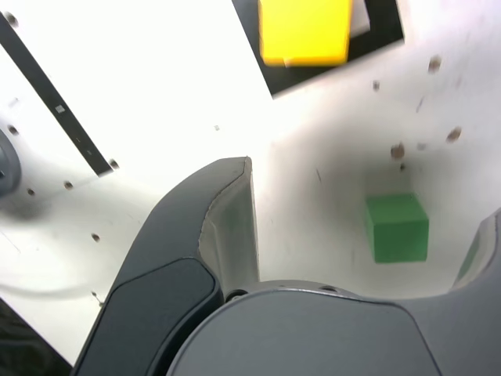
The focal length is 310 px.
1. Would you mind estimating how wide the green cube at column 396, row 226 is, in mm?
About 39 millimeters.
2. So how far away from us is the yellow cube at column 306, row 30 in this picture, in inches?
About 5 inches.
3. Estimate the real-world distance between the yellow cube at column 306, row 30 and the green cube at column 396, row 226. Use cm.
About 16 centimeters.
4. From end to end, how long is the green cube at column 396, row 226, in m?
About 0.06 meters.
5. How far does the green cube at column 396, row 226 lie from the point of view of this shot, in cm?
About 23 centimeters.
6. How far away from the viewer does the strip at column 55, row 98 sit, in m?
About 0.27 meters.
